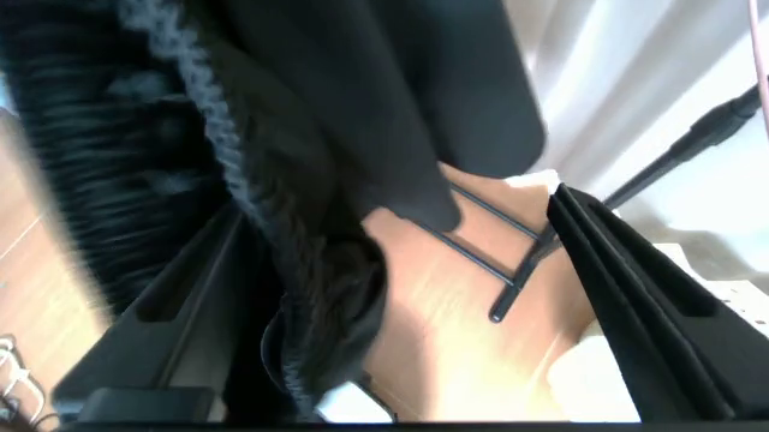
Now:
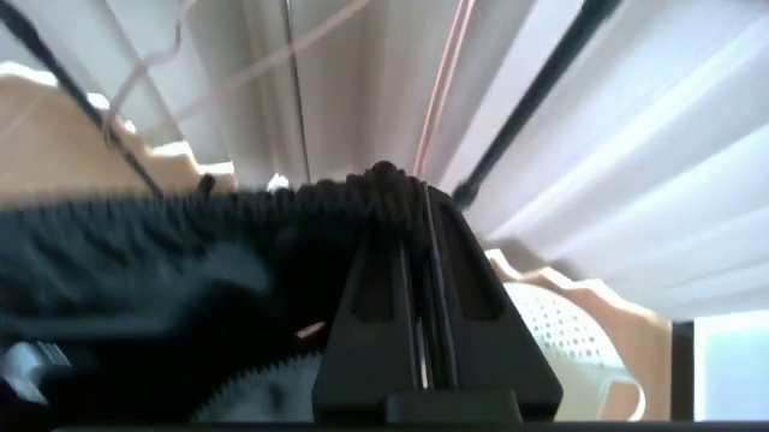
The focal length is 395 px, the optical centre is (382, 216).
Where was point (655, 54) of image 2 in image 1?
out of view
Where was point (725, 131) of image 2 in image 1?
out of view
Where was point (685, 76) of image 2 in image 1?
out of view
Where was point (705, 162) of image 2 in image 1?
out of view
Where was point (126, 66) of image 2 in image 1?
out of view
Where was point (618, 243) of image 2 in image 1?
out of view
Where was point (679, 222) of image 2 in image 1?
out of view
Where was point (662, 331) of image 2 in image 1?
out of view
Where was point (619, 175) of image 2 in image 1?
out of view
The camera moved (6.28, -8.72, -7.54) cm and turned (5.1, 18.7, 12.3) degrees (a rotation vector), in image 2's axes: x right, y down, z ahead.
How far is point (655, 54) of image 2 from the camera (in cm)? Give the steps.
In image 1: out of view, so can't triangulate
Depth ≈ 55.4 cm
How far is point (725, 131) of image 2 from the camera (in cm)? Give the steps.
In image 1: out of view, so can't triangulate
Depth ≈ 62.1 cm
